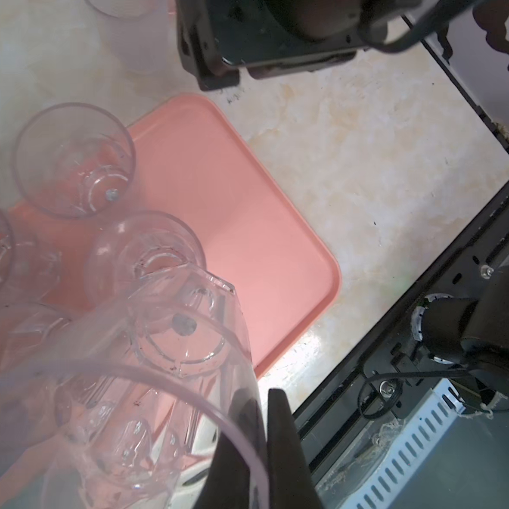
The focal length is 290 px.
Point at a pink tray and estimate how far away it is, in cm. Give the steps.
Position in the image: (238, 214)
Opposite edges: (153, 110), (306, 330)
Span in the image = sqrt((306 - 153)^2 + (330 - 110)^2) = 268 px
Real span ≈ 27.4 cm
Depth = focal length * real span / span in the image = 290 * 27.4 / 268 = 29.6 cm
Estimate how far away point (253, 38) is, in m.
0.117
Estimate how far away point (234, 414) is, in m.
0.079
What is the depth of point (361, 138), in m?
0.357
